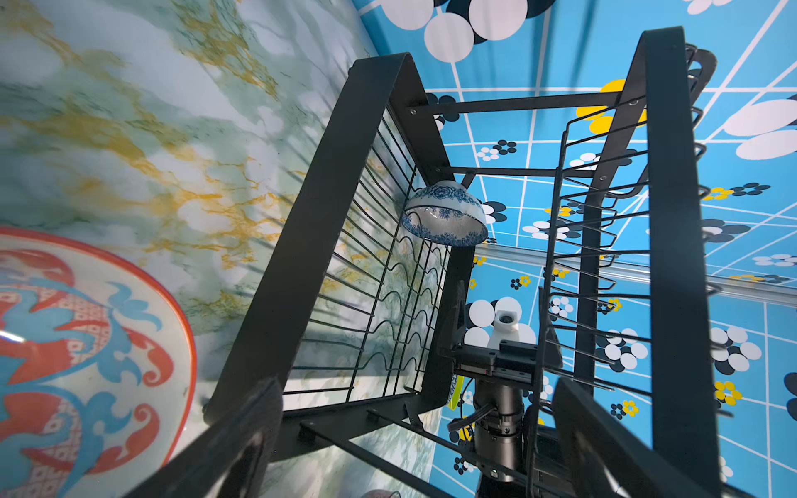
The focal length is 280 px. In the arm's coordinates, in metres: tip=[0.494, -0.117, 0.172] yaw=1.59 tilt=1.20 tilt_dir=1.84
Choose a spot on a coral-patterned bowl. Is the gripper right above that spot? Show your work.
Coral-patterned bowl: at (98, 355)
Going straight down, the gripper lands at: (151, 309)
Error right in the picture ≈ -0.028 m
Error up in the picture ≈ -0.002 m
Picture right, in the arm's axes = (cos(yaw), sin(yaw)) = (cos(1.59), sin(1.59)) = (-0.019, 1.000)
Picture up, in the arm's axes = (-sin(yaw), cos(yaw)) = (-1.000, -0.019)
Move = error right * picture right + error up * picture up = -0.028 * (-0.019, 1.000) + (-0.002) * (-1.000, -0.019) = (0.003, -0.028) m
Target = tip + move = (0.494, -0.117) + (0.003, -0.028) = (0.497, -0.145) m
Distance to move = sqrt(0.003^2 + (-0.028)^2) = 0.028 m
Lined up (within 0.02 m)? 0.028 >= 0.02, so no
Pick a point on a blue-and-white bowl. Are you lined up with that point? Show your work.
Blue-and-white bowl: at (436, 225)
Going straight down, the gripper lands at: (151, 309)
Error right in the picture ≈ 0.324 m
Error up in the picture ≈ -0.016 m (as if seen from straight overhead; perspective puts the point's pixel above the landing spot)
Picture right, in the arm's axes = (cos(yaw), sin(yaw)) = (cos(1.59), sin(1.59)) = (-0.019, 1.000)
Picture up, in the arm's axes = (-sin(yaw), cos(yaw)) = (-1.000, -0.019)
Move = error right * picture right + error up * picture up = 0.324 * (-0.019, 1.000) + (-0.016) * (-1.000, -0.019) = (0.010, 0.324) m
Target = tip + move = (0.494, -0.117) + (0.010, 0.324) = (0.504, 0.207) m
Distance to move = sqrt(0.010^2 + 0.324^2) = 0.324 m
Lined up (within 0.02 m)? 0.324 >= 0.02, so no
